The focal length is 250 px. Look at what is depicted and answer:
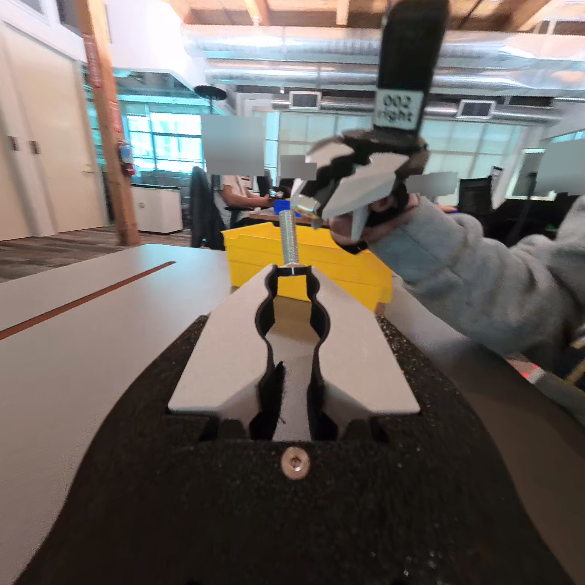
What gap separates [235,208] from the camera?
198.5cm

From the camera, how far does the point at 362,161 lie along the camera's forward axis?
21.9 centimetres

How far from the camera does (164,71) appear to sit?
12.305ft

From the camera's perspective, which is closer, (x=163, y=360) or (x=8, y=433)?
(x=163, y=360)

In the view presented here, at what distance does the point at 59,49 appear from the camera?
3.330 m

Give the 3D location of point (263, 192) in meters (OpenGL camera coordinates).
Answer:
(-0.408, 1.404, -3.443)

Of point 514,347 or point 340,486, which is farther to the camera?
point 514,347

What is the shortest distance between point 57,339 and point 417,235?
1.364 feet

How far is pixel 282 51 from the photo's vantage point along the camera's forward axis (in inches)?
148.30

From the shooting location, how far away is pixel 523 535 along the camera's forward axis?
1.73 inches

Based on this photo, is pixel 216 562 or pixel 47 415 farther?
pixel 47 415

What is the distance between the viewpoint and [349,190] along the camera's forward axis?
0.152 metres

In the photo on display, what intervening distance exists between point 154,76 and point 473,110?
238.57 inches

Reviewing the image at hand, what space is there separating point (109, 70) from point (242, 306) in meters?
4.061

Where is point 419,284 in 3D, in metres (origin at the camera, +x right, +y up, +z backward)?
(0.153, 0.009, -0.295)

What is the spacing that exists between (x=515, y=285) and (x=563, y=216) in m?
2.230

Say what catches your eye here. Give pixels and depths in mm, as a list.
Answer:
- grey sleeve [474, 278]: 268 mm
- nut [305, 204]: 147 mm
- silver bolt [289, 239]: 140 mm
- grey table [95, 332]: 297 mm
- yellow bin [332, 266]: 380 mm

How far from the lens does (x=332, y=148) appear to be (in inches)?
8.04
